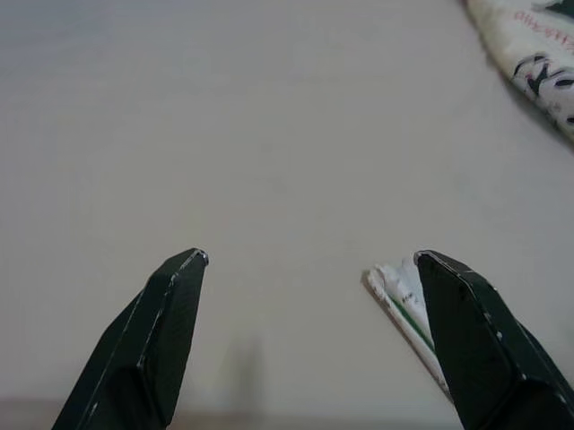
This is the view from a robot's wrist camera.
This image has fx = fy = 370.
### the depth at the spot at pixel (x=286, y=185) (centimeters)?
Around 41.9cm.

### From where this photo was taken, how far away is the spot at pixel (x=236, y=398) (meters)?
0.294m, roughly.

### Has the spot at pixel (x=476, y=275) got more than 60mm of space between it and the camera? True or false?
true

